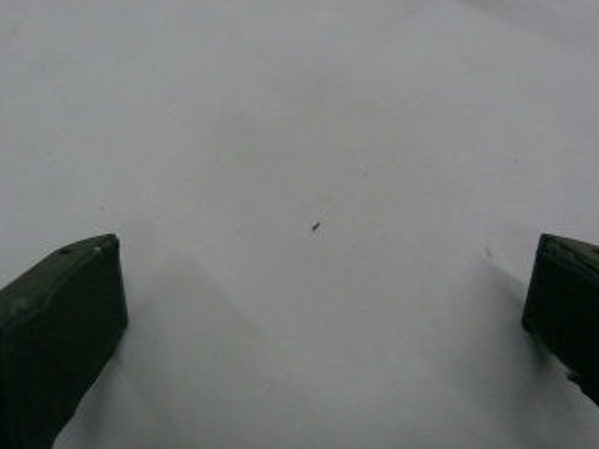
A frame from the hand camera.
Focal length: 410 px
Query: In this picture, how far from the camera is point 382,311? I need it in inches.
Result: 3.8 inches
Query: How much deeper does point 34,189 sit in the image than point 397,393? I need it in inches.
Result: 0.8 inches
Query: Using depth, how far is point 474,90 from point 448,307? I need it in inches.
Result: 2.8 inches
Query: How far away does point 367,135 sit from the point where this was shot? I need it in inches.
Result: 4.7 inches
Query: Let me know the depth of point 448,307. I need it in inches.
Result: 3.8 inches
